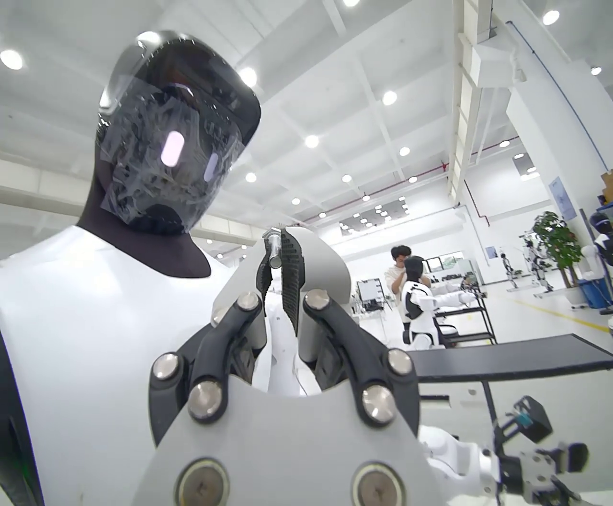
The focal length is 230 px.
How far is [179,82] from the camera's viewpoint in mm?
225

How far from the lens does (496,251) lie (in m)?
4.41

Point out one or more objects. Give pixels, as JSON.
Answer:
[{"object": "small metal bolt", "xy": [274, 249]}]

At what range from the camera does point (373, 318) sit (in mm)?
4385

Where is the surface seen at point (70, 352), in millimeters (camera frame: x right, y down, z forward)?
(-154, 73, 150)

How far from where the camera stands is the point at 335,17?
280.8cm

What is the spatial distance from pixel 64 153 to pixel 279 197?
3871 millimetres

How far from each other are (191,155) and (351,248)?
20.719ft

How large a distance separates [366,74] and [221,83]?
4203 millimetres

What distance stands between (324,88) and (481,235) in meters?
4.27

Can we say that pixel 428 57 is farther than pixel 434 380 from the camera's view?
Yes

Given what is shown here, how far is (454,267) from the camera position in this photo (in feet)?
16.30

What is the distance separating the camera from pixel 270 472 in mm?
46

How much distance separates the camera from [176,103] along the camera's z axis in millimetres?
231

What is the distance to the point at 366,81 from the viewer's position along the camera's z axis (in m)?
3.47

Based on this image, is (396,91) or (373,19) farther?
(396,91)

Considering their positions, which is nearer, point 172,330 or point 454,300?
point 172,330

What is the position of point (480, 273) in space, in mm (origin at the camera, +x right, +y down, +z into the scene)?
(3812, 569, 4605)
